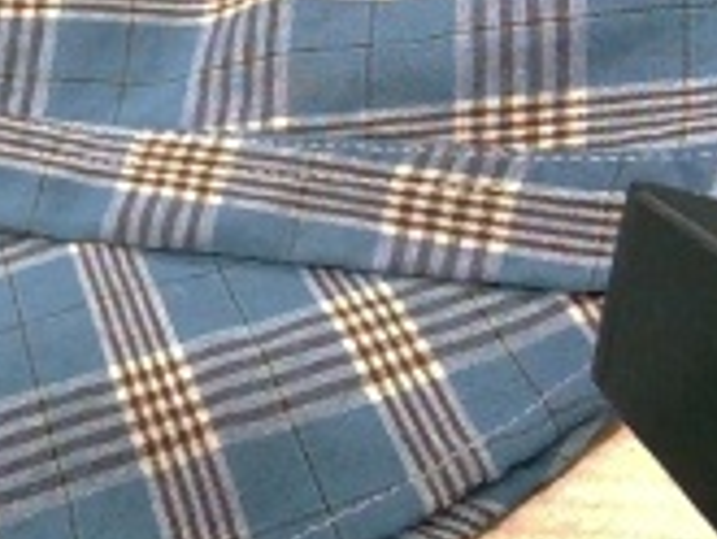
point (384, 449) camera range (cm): 13.3
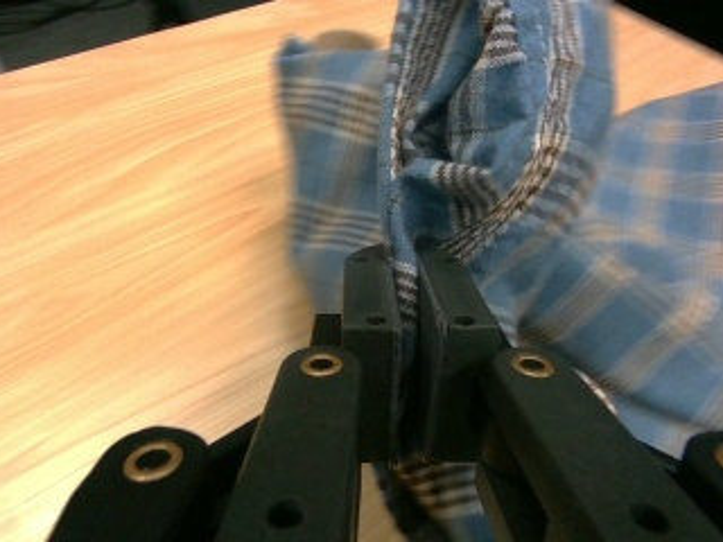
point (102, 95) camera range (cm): 30.2
